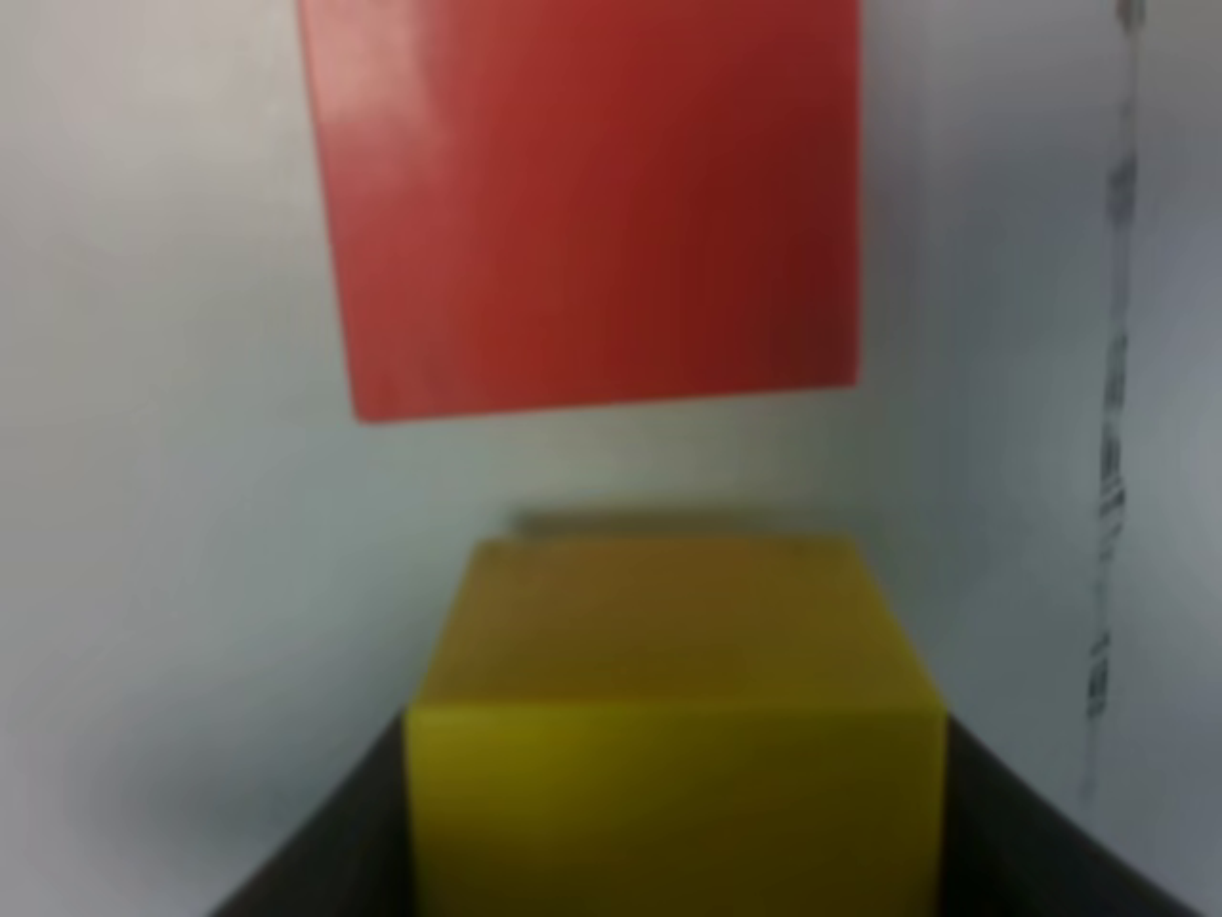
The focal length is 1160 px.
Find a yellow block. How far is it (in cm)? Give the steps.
Pixel: (673, 726)
Edge pixels: (409, 727), (944, 727)
Apparent size = 944 - 409 = 535 px
True size ~ 4.4 cm
Distance from the camera = focal length * true size / apparent size = 1160 * 4.4 / 535 = 9.5 cm
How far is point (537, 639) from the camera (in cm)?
10.6
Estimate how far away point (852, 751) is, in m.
0.10
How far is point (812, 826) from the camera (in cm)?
9.6
